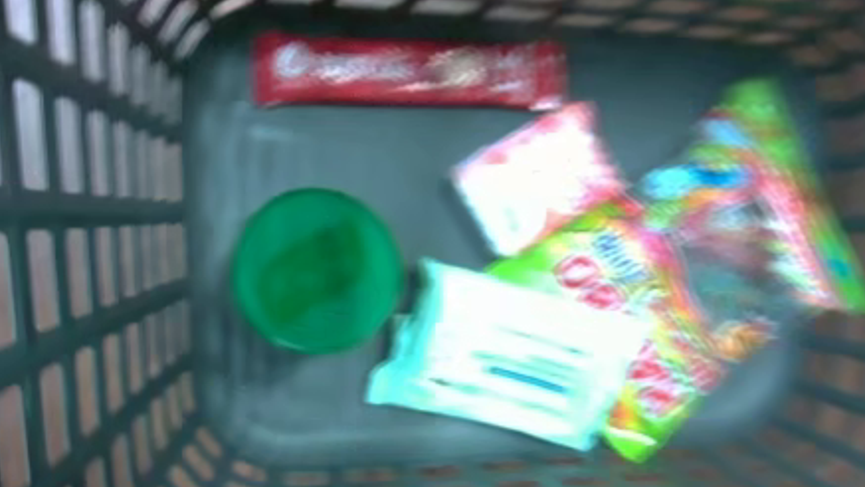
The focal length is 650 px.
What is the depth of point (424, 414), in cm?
35.2
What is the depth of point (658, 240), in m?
0.346
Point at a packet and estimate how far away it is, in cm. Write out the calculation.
Location: (511, 359)
Opposite edges: (396, 330), (616, 387)
Size in the image = √((616 - 396)² + (387 - 330)²) = 227 px
Actual size ≈ 12.5 cm
Distance = focal length · actual size / size in the image = 650 · 12.5 / 227 = 35.8 cm
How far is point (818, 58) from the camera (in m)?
0.352
